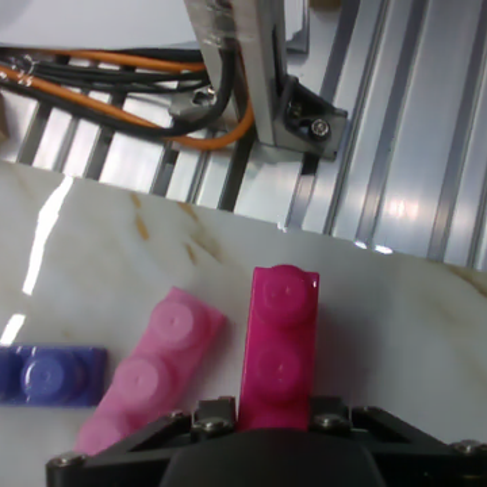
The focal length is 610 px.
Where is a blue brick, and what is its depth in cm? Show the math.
Location: (38, 376)
Endpoints: (30, 406), (32, 345)
Size in the image = sqrt((32 - 30)^2 + (406 - 345)^2) = 61 px
Physical size: about 2.9 cm
Depth = focal length * physical size / size in the image = 610 * 2.9 / 61 = 29.0 cm
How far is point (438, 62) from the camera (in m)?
0.36
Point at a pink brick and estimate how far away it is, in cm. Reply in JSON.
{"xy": [156, 372], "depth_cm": 28.7}
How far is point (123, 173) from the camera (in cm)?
35.0
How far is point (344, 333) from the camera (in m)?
0.33
